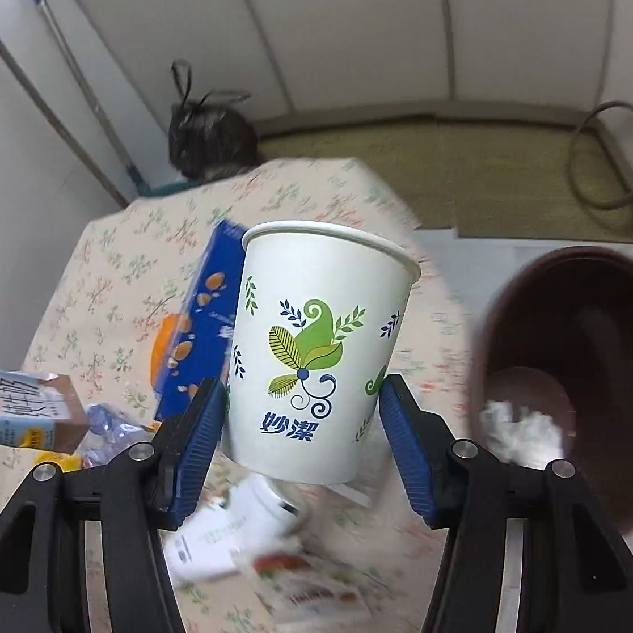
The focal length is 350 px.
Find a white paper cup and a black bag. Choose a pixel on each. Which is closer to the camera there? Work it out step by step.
White paper cup: at (324, 291), depth ≈ 8.6 cm
Black bag: at (214, 142), depth ≈ 69.5 cm
Comparison: 8.6 < 69.5
Answer: white paper cup
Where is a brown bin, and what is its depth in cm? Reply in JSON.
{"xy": [586, 316], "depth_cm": 29.0}
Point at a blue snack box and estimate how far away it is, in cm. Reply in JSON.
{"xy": [202, 342], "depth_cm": 26.1}
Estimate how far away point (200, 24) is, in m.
0.580
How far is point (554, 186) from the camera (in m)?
0.582
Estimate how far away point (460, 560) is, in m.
0.042
